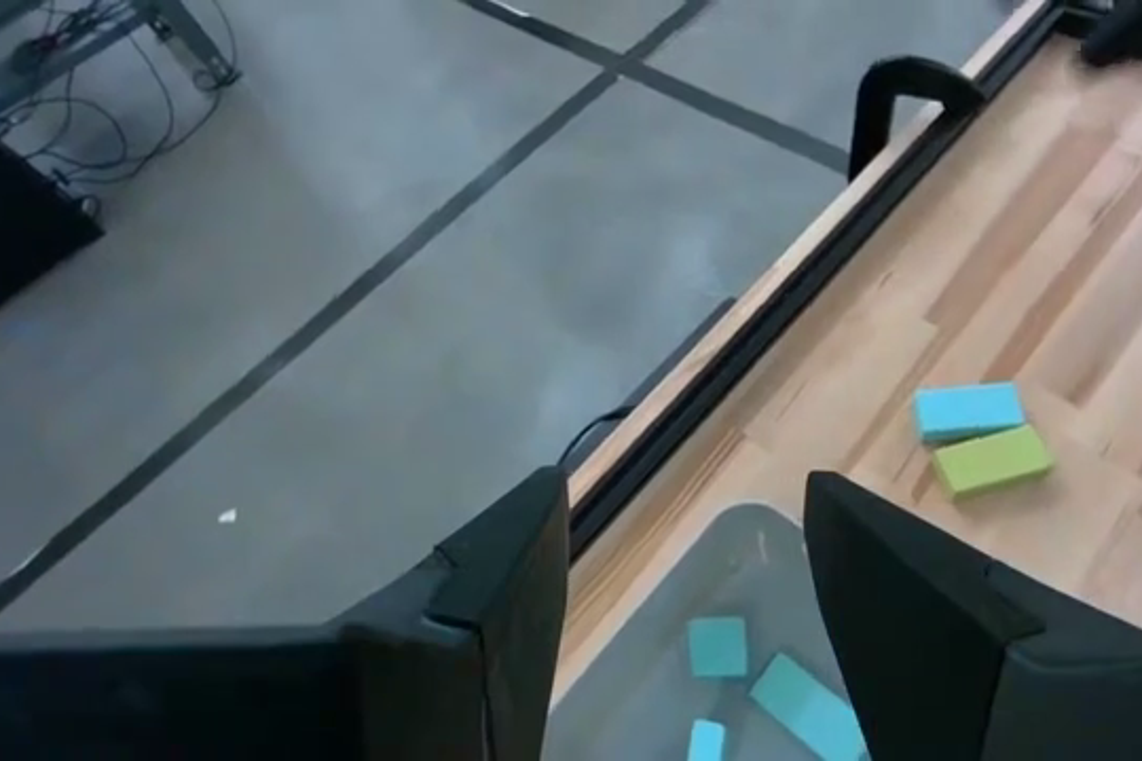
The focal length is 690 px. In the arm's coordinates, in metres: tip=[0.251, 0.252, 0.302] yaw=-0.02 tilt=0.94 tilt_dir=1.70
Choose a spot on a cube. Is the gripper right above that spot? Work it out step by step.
Cube: pixel (717, 645)
Going straight down, the gripper lands at: (781, 726)
Offset right in the picture ≈ -0.030 m
Offset up in the picture ≈ 0.038 m
Picture right, in the arm's axes = (cos(yaw), sin(yaw)) = (cos(-0.02), sin(-0.02)) = (1.000, -0.020)
Picture up, in the arm's axes = (-sin(yaw), cos(yaw)) = (0.020, 1.000)
Move = offset right × picture right + offset up × picture up = -0.030 × (1.000, -0.020) + 0.038 × (0.020, 1.000) = (-0.029, 0.039) m
New position = tip + move = (0.251, 0.252) + (-0.029, 0.039) = (0.222, 0.291) m
Length of the move = √((-0.029)² + 0.039²) = 0.049 m
Lined up (within 0.02 m)? 0.049 ≥ 0.02, so no
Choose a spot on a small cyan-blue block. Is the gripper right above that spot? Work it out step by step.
Small cyan-blue block: pixel (713, 730)
Going straight down, the gripper lands at: (781, 726)
Offset right in the picture ≈ -0.031 m
Offset up in the picture ≈ -0.007 m
Picture right, in the arm's axes = (cos(yaw), sin(yaw)) = (cos(-0.02), sin(-0.02)) = (1.000, -0.020)
Picture up, in the arm's axes = (-sin(yaw), cos(yaw)) = (0.020, 1.000)
Move = offset right × picture right + offset up × picture up = -0.031 × (1.000, -0.020) + (-0.007) × (0.020, 1.000) = (-0.031, -0.006) m
New position = tip + move = (0.251, 0.252) + (-0.031, -0.006) = (0.220, 0.246) m
Length of the move = √((-0.031)² + (-0.006)²) = 0.032 m
Lined up (within 0.02 m)? 0.032 ≥ 0.02, so no
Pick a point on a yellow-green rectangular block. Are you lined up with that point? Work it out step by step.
Yellow-green rectangular block: pixel (1005, 457)
Going straight down, the gripper lands at: (781, 726)
Offset right in the picture ≈ 0.146 m
Offset up in the picture ≈ 0.142 m
Picture right, in the arm's axes = (cos(yaw), sin(yaw)) = (cos(-0.02), sin(-0.02)) = (1.000, -0.020)
Picture up, in the arm's axes = (-sin(yaw), cos(yaw)) = (0.020, 1.000)
Move = offset right × picture right + offset up × picture up = 0.146 × (1.000, -0.020) + 0.142 × (0.020, 1.000) = (0.149, 0.139) m
New position = tip + move = (0.251, 0.252) + (0.149, 0.139) = (0.400, 0.391) m
Length of the move = √(0.149² + 0.139²) = 0.204 m
Lined up (within 0.02 m)? 0.204 ≥ 0.02, so no
